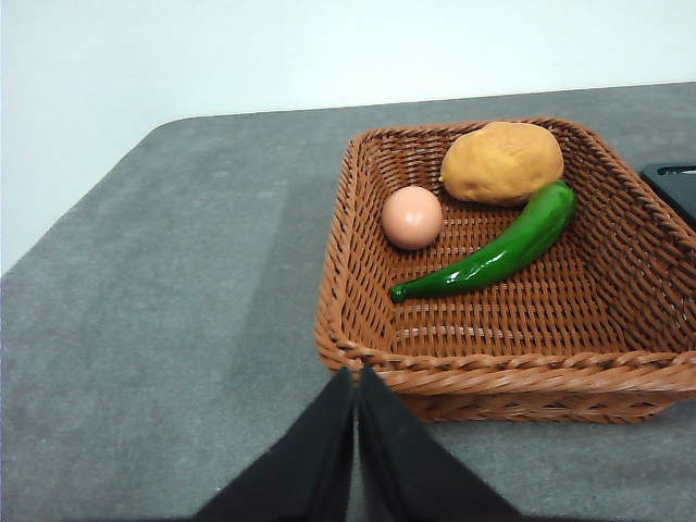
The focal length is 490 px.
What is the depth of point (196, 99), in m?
0.692
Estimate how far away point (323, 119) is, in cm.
67.4
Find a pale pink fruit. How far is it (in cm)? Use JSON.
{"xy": [412, 215], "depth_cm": 33.7}
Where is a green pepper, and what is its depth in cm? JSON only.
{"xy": [489, 256], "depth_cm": 31.0}
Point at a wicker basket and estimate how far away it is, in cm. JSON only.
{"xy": [489, 375], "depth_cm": 19.3}
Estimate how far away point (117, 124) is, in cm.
71.2
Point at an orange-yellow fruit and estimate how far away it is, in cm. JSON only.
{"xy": [500, 162], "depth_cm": 36.3}
